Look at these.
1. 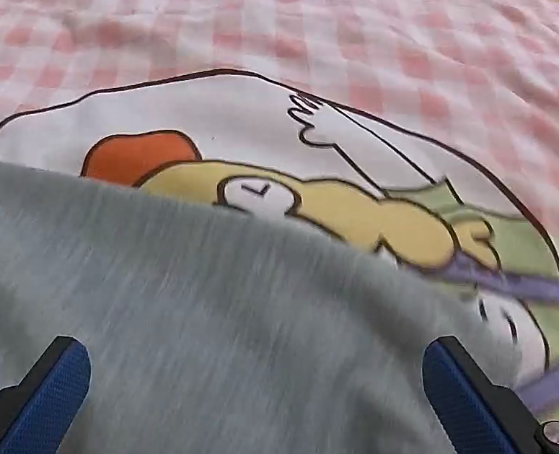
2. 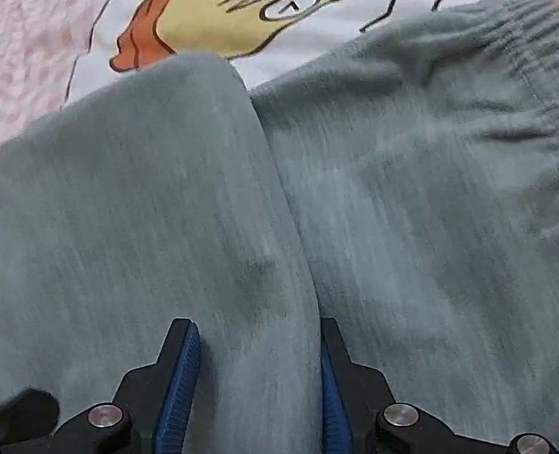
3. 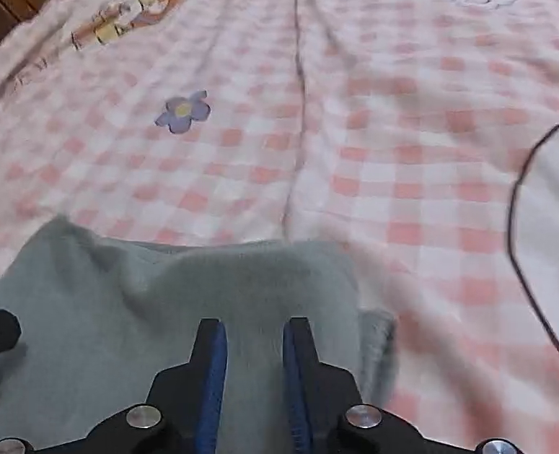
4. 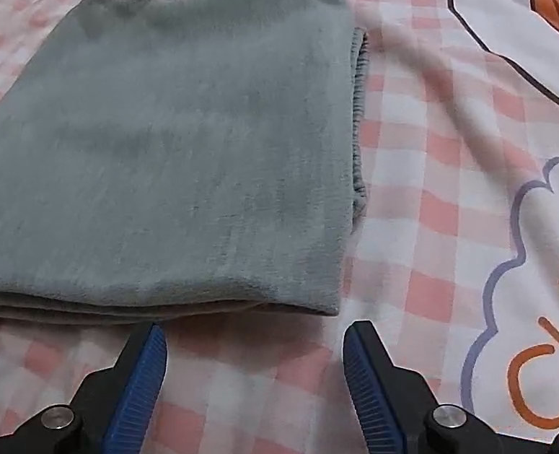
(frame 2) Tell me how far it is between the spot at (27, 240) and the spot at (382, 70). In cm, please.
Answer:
15.4 centimeters
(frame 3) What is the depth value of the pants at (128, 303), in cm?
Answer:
19.5 centimeters
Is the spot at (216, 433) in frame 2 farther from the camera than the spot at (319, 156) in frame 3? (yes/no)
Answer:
No
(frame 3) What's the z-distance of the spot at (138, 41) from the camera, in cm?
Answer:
51.3 centimeters
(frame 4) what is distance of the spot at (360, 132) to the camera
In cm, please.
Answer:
18.6 centimeters
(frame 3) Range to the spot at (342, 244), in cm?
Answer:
21.2 centimeters
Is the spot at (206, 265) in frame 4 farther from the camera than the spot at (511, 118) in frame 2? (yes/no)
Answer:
Yes
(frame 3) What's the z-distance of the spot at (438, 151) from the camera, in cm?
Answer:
26.1 centimeters
